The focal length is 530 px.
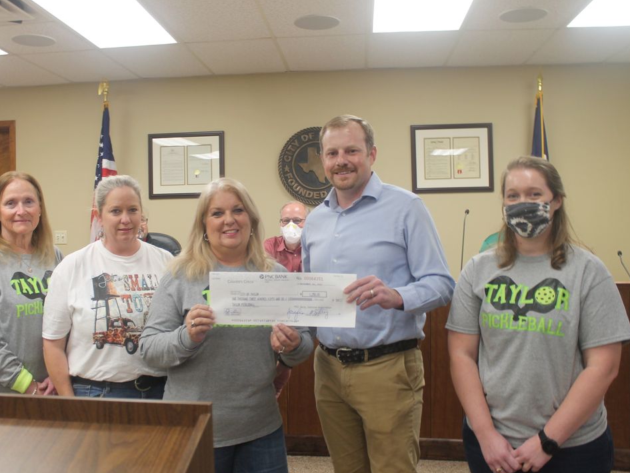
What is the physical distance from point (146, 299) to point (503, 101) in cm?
395

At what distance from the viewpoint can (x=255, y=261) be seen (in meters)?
1.56

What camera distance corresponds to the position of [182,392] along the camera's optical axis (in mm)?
1420

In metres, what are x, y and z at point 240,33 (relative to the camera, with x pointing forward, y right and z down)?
(3.75, -0.53, -1.44)

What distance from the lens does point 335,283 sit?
144 cm

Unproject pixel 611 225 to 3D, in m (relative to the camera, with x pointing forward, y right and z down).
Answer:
(4.62, 2.52, -0.10)

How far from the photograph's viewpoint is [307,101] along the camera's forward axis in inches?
186

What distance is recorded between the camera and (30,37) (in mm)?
3703

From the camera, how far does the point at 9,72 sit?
176 inches

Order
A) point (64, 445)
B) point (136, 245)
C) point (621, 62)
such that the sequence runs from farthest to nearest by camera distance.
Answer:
point (621, 62), point (136, 245), point (64, 445)

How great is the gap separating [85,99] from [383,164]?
111 inches

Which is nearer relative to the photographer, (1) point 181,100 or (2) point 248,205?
(2) point 248,205

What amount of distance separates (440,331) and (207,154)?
2.80m

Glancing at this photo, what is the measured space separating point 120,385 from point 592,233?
4308 millimetres

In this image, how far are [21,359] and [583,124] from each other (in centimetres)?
459

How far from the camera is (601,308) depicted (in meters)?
1.37

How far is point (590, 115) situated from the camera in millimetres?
4622

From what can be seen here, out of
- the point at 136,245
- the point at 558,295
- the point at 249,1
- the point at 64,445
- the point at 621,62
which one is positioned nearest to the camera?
the point at 64,445

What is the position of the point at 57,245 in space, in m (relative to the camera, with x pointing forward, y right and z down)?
(4.93, -2.44, 0.08)

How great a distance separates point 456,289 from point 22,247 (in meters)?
1.44

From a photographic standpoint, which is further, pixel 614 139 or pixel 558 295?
pixel 614 139

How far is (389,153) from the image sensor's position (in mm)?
4692

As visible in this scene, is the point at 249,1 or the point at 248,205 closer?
the point at 248,205
